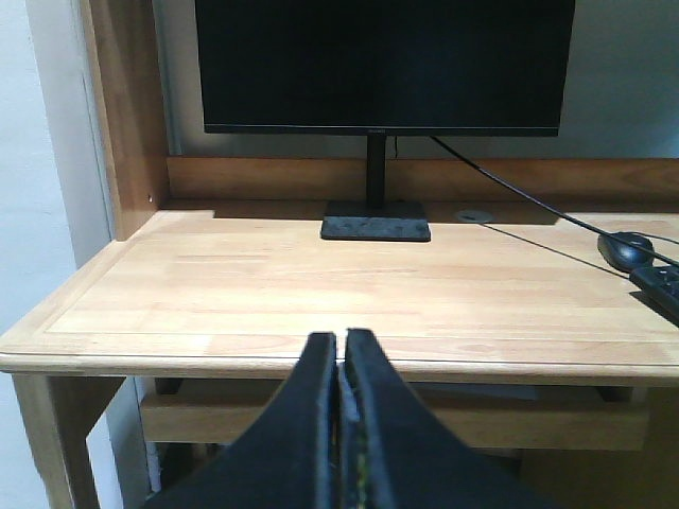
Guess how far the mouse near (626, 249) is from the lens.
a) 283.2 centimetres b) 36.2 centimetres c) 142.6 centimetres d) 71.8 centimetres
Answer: d) 71.8 centimetres
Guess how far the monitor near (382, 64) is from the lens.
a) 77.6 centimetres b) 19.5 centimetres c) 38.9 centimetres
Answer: a) 77.6 centimetres
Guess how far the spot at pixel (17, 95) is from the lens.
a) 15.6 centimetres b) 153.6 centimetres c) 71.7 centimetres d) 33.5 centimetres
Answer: c) 71.7 centimetres
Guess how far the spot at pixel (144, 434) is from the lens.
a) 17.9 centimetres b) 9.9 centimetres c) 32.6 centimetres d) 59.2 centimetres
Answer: d) 59.2 centimetres
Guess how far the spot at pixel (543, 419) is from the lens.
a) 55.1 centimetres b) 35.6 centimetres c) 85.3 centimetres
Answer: a) 55.1 centimetres
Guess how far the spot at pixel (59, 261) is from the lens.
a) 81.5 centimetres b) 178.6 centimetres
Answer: a) 81.5 centimetres
